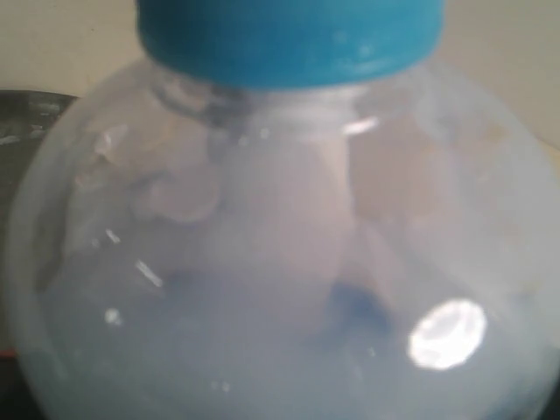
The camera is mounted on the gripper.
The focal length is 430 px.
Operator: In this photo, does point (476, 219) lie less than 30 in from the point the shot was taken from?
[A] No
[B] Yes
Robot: [B]
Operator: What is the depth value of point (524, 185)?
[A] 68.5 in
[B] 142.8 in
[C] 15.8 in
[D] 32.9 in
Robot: [C]
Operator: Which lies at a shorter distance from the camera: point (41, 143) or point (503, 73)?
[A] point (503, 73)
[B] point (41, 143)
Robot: [B]
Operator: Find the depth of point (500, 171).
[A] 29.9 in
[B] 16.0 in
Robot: [B]
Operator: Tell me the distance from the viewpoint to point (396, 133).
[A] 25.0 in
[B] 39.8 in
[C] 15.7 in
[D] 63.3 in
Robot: [C]
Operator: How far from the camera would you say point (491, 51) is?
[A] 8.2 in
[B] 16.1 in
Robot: [B]
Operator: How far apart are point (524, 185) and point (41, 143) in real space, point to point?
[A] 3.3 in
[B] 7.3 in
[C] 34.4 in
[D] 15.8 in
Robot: [D]
